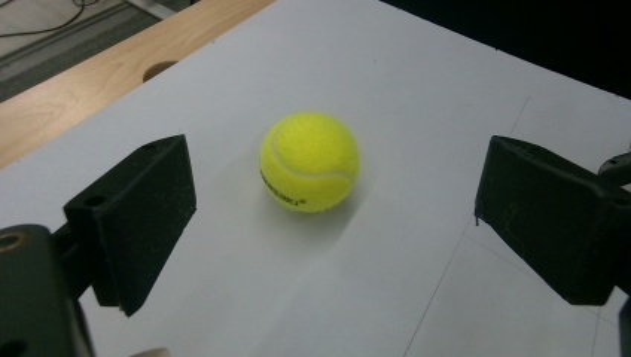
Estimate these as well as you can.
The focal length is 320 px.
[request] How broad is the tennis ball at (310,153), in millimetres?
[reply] About 62 mm.
